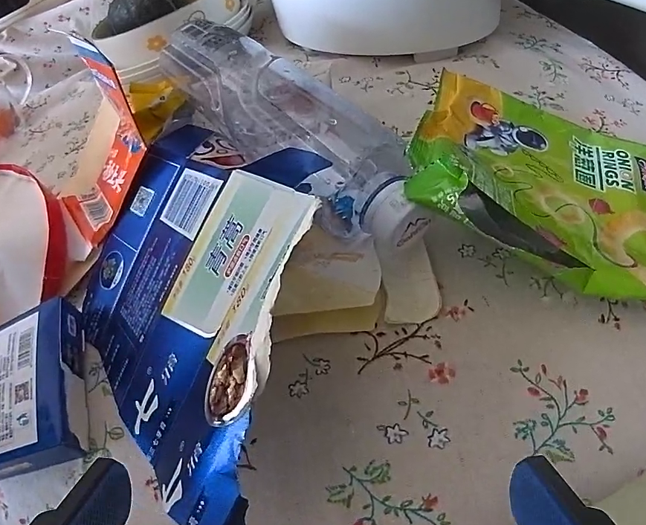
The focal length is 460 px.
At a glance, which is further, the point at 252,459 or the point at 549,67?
the point at 549,67

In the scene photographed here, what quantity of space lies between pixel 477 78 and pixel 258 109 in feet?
0.648

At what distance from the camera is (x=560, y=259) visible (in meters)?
0.177

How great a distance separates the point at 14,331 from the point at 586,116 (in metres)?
0.409

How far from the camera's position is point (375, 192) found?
0.663 ft

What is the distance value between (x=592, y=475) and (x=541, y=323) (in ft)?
0.246

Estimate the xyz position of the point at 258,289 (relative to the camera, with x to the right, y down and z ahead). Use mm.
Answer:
(-22, 9, 157)

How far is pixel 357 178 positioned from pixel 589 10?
0.557 metres

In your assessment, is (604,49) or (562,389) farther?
(604,49)

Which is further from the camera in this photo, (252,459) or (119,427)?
(119,427)

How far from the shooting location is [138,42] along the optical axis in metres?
0.356

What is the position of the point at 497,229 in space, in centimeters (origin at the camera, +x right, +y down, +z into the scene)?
(7.2, -1.5, 17.9)

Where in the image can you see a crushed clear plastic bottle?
(288, 118)

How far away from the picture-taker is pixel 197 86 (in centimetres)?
27.1

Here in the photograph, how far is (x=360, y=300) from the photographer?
0.672ft

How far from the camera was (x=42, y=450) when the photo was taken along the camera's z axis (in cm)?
17.5

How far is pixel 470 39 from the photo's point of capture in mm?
348

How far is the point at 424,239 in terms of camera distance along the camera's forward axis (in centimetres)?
24.0
